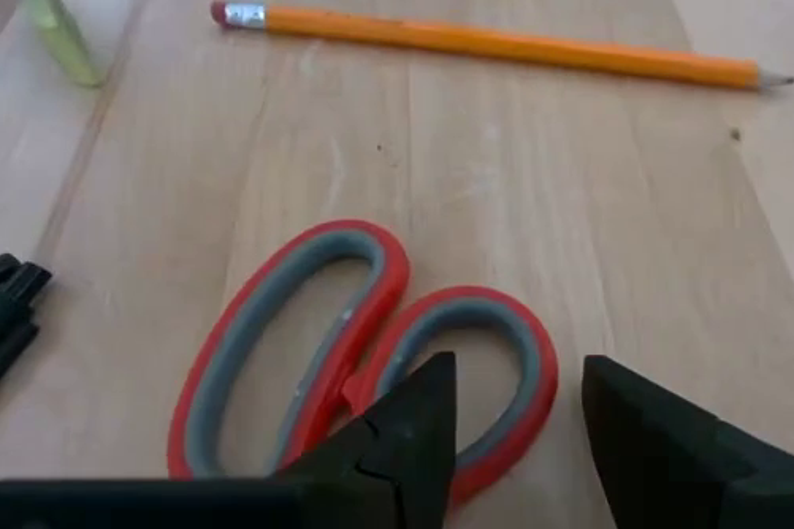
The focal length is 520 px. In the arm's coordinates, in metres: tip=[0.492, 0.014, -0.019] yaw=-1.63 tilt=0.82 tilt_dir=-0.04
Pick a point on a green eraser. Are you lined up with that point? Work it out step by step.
Green eraser: at (76, 56)
Going straight down, the gripper lands at: (518, 375)
Gap right in the image ≈ -0.111 m
Gap up in the image ≈ 0.079 m
Image right, in the arm's axes = (cos(yaw), sin(yaw)) = (cos(-1.63), sin(-1.63)) = (-0.059, -0.998)
Image up, in the arm's axes = (-sin(yaw), cos(yaw)) = (0.998, -0.059)
Move = gap right × image right + gap up × image up = -0.111 × (-0.059, -0.998) + 0.079 × (0.998, -0.059) = (0.085, 0.106) m
Goal = tip + move = (0.492, 0.014) + (0.085, 0.106) = (0.577, 0.120) m
Length of the move = √(0.085² + 0.106²) = 0.136 m
Lined up (within 0.02 m)? 0.136 ≥ 0.02, so no
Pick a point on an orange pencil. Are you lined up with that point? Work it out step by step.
Orange pencil: at (647, 62)
Going straight down, the gripper lands at: (518, 375)
Gap right in the image ≈ 0.035 m
Gap up in the image ≈ 0.081 m
Image right, in the arm's axes = (cos(yaw), sin(yaw)) = (cos(-1.63), sin(-1.63)) = (-0.059, -0.998)
Image up, in the arm's axes = (-sin(yaw), cos(yaw)) = (0.998, -0.059)
Move = gap right × image right + gap up × image up = 0.035 × (-0.059, -0.998) + 0.081 × (0.998, -0.059) = (0.079, -0.040) m
Goal = tip + move = (0.492, 0.014) + (0.079, -0.040) = (0.571, -0.026) m
Length of the move = √(0.079² + (-0.040)²) = 0.089 m
Lined up (within 0.02 m)? 0.089 ≥ 0.02, so no
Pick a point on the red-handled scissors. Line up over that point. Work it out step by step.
Red-handled scissors: at (341, 387)
Going straight down, the gripper lands at: (518, 375)
Gap right in the image ≈ -0.035 m
Gap up in the image ≈ -0.005 m
Image right, in the arm's axes = (cos(yaw), sin(yaw)) = (cos(-1.63), sin(-1.63)) = (-0.059, -0.998)
Image up, in the arm's axes = (-sin(yaw), cos(yaw)) = (0.998, -0.059)
Move = gap right × image right + gap up × image up = -0.035 × (-0.059, -0.998) + (-0.005) × (0.998, -0.059) = (-0.003, 0.035) m
Goal = tip + move = (0.492, 0.014) + (-0.003, 0.035) = (0.489, 0.049) m
Length of the move = √((-0.003)² + 0.035²) = 0.035 m
Lined up already (within 0.02 m)? 0.035 ≥ 0.02, so no
